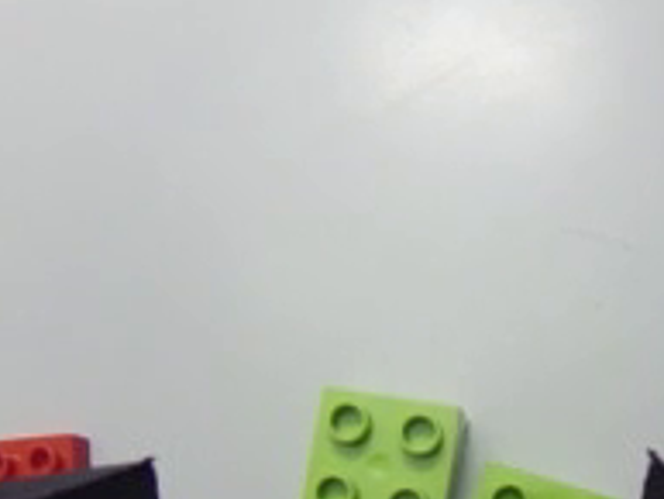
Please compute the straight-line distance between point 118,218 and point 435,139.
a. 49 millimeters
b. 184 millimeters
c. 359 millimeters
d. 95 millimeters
d.
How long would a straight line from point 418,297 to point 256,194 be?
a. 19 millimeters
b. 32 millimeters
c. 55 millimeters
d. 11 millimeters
c.
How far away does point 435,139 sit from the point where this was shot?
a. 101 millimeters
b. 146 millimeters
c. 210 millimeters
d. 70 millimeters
c.
